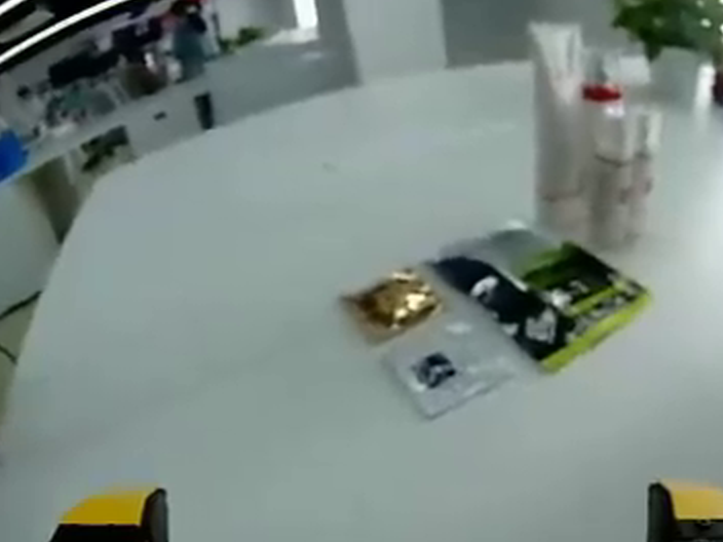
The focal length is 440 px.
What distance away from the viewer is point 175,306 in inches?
15.10

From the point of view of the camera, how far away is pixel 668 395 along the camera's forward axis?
0.208m

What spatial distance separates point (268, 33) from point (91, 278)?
5851 mm

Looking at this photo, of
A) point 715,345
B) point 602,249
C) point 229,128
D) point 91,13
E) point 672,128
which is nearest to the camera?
point 715,345

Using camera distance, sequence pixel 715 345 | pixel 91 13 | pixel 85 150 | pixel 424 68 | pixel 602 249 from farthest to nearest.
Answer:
1. pixel 91 13
2. pixel 85 150
3. pixel 424 68
4. pixel 602 249
5. pixel 715 345

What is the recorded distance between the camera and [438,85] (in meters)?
0.993

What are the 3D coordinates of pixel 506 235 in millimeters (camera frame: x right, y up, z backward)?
(130, 34, -377)

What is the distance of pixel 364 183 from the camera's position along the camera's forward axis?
20.89 inches

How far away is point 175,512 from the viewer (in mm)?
208

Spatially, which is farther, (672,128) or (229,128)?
(229,128)

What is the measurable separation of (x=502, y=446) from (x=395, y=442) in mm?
59

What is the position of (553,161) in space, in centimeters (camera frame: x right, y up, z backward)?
(16.4, 9.8, -34.3)

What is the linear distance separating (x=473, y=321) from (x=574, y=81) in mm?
221

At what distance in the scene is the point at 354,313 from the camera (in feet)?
1.075

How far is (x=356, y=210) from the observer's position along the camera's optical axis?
47.3 centimetres

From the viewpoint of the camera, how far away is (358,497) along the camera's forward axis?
20.3 cm

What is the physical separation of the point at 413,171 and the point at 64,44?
5326mm

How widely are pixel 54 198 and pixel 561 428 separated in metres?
3.117

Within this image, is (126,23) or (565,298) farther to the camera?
(126,23)

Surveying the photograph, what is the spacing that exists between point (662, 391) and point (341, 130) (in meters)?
0.676

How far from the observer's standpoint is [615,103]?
1.051 ft

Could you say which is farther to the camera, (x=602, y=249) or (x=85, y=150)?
(x=85, y=150)

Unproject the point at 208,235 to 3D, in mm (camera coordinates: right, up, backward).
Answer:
(-181, 44, -494)
